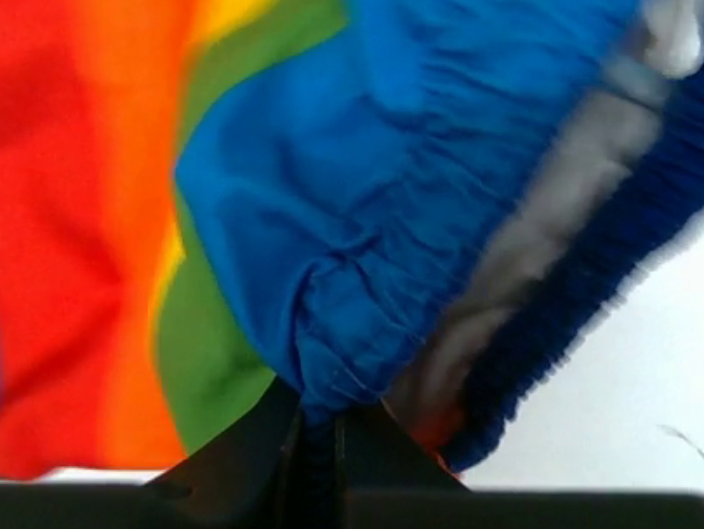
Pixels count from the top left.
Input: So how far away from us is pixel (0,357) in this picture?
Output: 29cm.
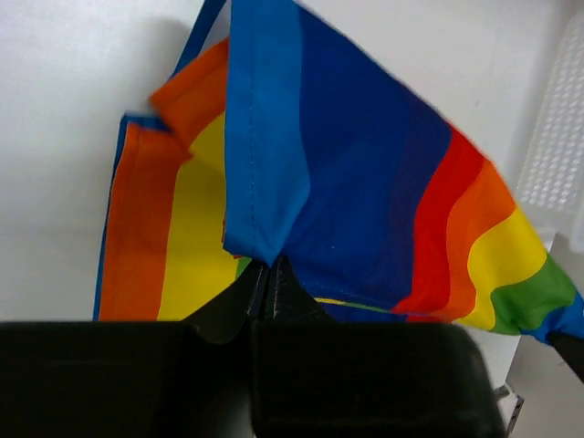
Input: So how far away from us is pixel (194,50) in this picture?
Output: 27cm.
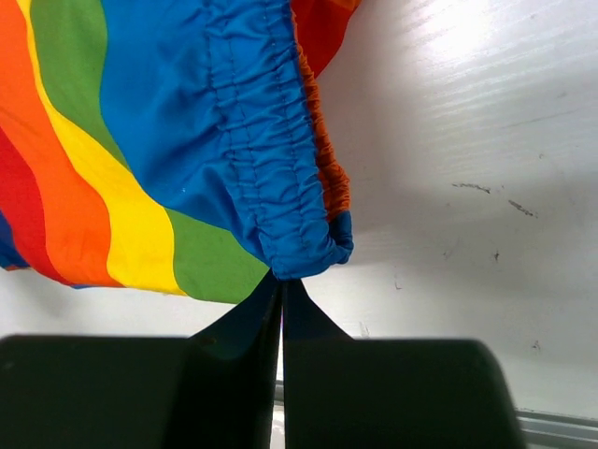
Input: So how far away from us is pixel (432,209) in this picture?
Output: 17cm.
